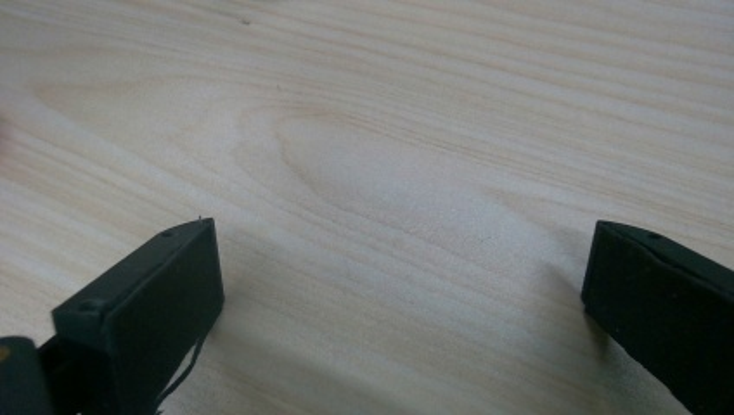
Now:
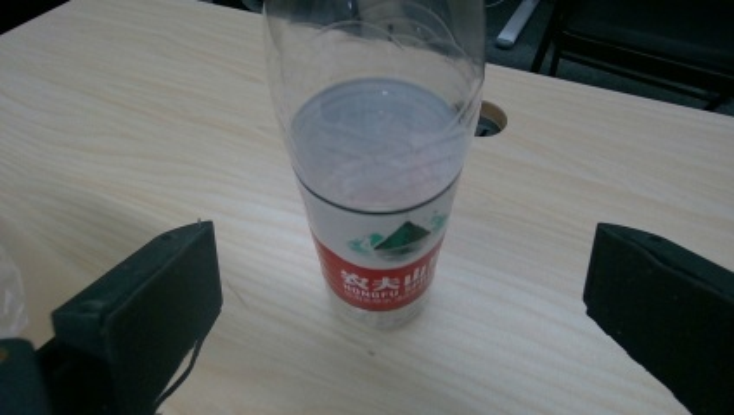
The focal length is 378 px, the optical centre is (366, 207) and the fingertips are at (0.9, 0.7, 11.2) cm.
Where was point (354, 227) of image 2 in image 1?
out of view
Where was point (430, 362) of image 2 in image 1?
[328, 26]
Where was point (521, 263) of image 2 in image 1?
out of view
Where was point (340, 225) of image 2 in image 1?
out of view
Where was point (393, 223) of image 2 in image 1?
out of view
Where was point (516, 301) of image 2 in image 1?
out of view
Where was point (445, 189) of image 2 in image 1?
out of view
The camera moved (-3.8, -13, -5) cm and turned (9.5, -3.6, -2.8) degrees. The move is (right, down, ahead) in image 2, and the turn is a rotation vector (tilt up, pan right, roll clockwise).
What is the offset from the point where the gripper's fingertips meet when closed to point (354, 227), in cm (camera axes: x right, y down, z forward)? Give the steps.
In image 1: out of view, so can't triangulate
Depth ≈ 12.4 cm
Right of the camera = (x − centre x) × depth ÷ focal length = (354 − 366) × 12.4 ÷ 378 = -0.4 cm
Down from the camera = (y − centre y) × depth ÷ focal length = (227 − 207) × 12.4 ÷ 378 = 0.7 cm
From the fingertips = (right, down, depth) − fingertips = (-0.4, 0.7, 12.4) − (0.9, 0.7, 11.2) = (-1.3, 0.0, 1.2) cm
Between the fingers? maybe
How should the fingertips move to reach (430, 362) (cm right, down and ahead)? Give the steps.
In image 1: (328, 26)
Lens distortion: small
Corrected for the turn = (328, 26) rotated by (-9.5, 3.6, 2.8) degrees = (360, 98)
Shift in y = 98 − 362 = -264 px
Pixels from centre = 98 − 207 = -109 px
Depth = (focal length × move down − pixels from centre × move ahead) ÷ shift = (378 × (-13) − (-109) × (-5)) ÷ (-264) = (-4914 − 545) ÷ (-264) = -5459 ÷ (-264) = 20.7 cm
Right of the camera = (x − centre x) × depth ÷ focal length = (430 − 366) × 20.7 ÷ 378 = 3.5 cm
Down from the camera = (y − centre y) × depth ÷ focal length = (362 − 207) × 20.7 ÷ 378 = 8.5 cm
From the fingertips = (right, down, depth) − fingertips = (3.5, 8.5, 20.7) − (0.9, 0.7, 11.2) = (2.6, 7.8, 9.5) cm
Between the fingers? no
